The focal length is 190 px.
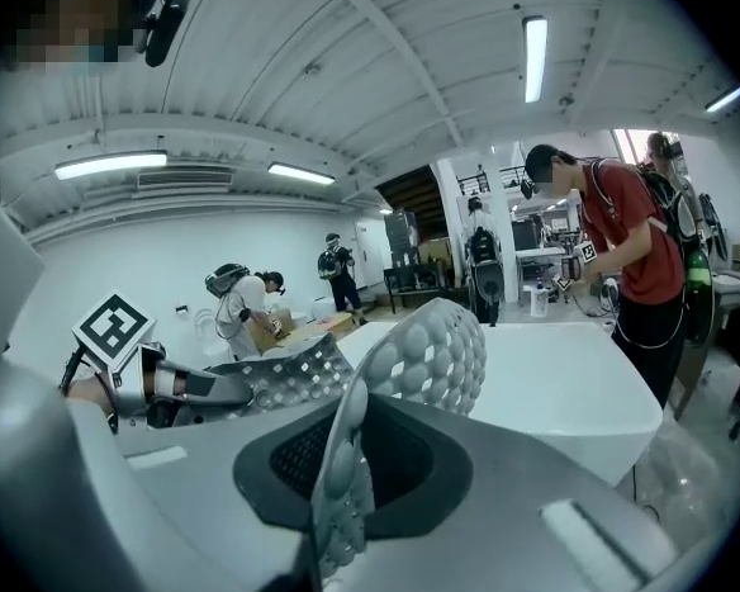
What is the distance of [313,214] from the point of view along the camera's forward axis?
3955mm

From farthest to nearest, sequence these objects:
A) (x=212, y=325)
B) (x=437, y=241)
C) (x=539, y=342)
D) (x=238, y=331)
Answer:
(x=437, y=241) > (x=212, y=325) > (x=238, y=331) > (x=539, y=342)

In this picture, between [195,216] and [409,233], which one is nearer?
[195,216]

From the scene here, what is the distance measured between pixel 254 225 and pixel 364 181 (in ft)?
7.46

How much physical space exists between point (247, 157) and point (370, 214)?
375.8 cm

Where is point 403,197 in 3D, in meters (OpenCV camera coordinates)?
(0.731, -2.133, 3.881)

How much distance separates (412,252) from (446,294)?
0.98 meters

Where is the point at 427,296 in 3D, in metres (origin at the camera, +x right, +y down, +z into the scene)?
(1.045, -0.003, 3.408)

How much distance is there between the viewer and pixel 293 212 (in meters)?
3.56

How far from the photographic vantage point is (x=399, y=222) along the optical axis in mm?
3630

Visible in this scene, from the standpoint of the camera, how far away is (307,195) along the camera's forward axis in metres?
3.60

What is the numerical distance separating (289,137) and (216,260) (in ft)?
6.75

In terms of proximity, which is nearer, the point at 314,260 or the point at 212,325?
the point at 212,325

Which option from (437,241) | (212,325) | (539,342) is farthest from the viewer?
(437,241)

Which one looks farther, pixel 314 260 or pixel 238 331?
pixel 314 260

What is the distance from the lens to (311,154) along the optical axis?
7.058ft

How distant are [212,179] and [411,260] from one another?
3.34 meters

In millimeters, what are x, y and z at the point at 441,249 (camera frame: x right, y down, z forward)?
(1228, -807, 3161)

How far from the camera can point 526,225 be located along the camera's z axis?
8.212 ft

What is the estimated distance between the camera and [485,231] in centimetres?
186.4

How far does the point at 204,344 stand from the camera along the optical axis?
212.7cm

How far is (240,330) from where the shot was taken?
161.8cm

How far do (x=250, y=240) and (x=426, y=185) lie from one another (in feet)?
11.41
